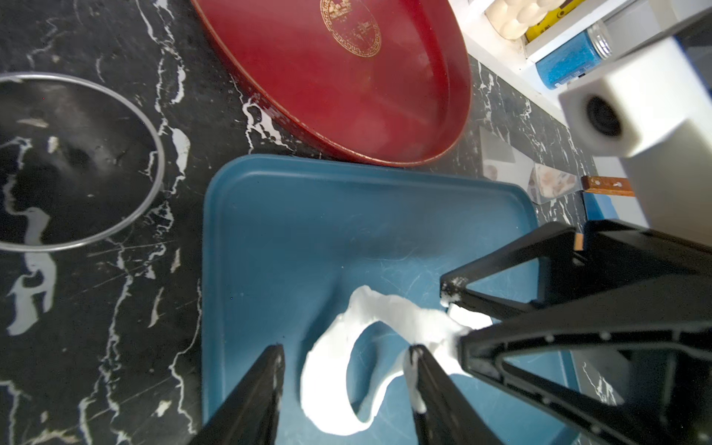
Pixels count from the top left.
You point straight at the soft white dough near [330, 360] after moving 0.5 in to the left and 2.4 in down.
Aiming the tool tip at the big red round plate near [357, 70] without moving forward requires 0.3 in to the right and 3.8 in up.
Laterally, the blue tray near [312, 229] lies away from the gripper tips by 1.0 in to the left.
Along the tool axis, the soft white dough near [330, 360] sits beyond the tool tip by 1.6 in.
